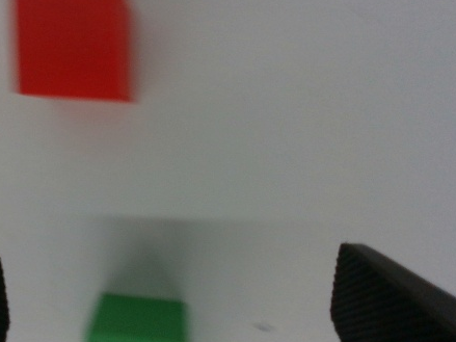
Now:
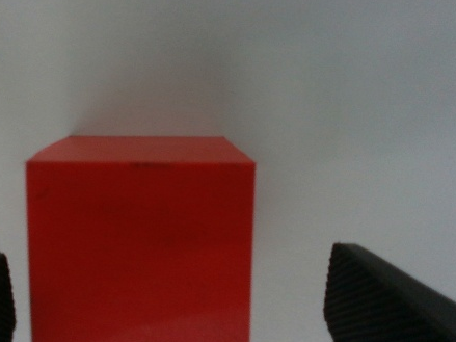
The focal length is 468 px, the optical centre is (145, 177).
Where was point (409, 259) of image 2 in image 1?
[266, 106]
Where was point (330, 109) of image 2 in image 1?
[221, 12]
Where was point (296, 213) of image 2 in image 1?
[199, 75]
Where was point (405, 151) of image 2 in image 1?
[265, 39]
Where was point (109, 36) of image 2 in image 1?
out of view
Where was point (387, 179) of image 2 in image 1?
[254, 56]
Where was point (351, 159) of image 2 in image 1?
[233, 43]
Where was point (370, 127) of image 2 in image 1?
[244, 24]
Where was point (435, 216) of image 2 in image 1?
[283, 80]
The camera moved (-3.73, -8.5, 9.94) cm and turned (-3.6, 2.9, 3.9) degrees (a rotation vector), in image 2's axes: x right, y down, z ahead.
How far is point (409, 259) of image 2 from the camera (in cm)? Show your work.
Same point in image 1: (266, 106)
Lens distortion: small
Without the rotation = (266, 106) rotated by (3.6, -2.9, -3.9) degrees = (236, 69)
Disparity in y = 69 - 259 = -190 px
Pixels from centre = 69 - 177 = -108 px
Depth = (focal length * move down - pixels from centre * move ahead) / disparity = (468 * (-8.5) - (-108) * 9.94) / (-190) = (-3978 - (-1073.52)) / (-190) = -2904.48 / (-190) = 15.3 cm
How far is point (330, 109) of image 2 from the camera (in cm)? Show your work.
Same point in image 1: (221, 12)
Lens distortion: small
Without the rotation = (221, 12) rotated by (3.6, -2.9, -3.9) degrees = (186, -25)
Disparity in x = 186 - 330 = -144 px
Pixels from centre = 186 - 145 = 41 px
Depth = (focal length * move right - pixels from centre * move ahead) / disparity = (468 * (-3.73) - 41 * 9.94) / (-144) = (-1745.64 - 407.54) / (-144) = -2153.18 / (-144) = 15.0 cm
